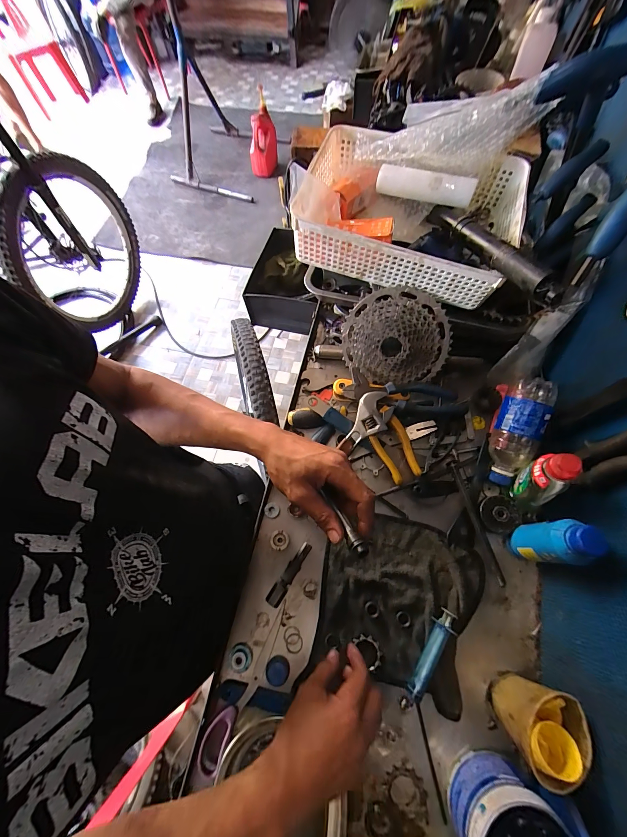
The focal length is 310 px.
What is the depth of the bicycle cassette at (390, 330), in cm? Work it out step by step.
Opposite edges: (341, 336), (451, 336)
Actual size ≈ 18.3 cm
Size in pixels = 451 − 341 = 110 px
Distance from the camera = focal length × actual size / size in pixels = 310 × 18.3 / 110 = 51.6 cm
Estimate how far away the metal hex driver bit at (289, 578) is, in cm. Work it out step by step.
Opposite edges: (307, 542), (270, 606)
Actual size ≈ 10.9 cm
Size in pixels = √((307 − 270)² + (606 − 542)²) = 74 px
Distance from the camera = focal length × actual size / size in pixels = 310 × 10.9 / 74 = 45.7 cm
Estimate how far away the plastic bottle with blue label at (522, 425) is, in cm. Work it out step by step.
Opposite edges: (539, 377), (494, 483)
Actual size ≈ 17.7 cm
Size in pixels = √((539 − 494)² + (483 − 377)²) = 115 px
Distance from the camera = focal length × actual size / size in pixels = 310 × 17.7 / 115 = 47.7 cm
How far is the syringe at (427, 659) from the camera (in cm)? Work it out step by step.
Opposite edges: (451, 612), (405, 710)
Actual size ≈ 14.4 cm
Size in pixels = √((451 − 405)² + (710 − 612)²) = 108 px
Distance from the camera = focal length × actual size / size in pixels = 310 × 14.4 / 108 = 41.3 cm
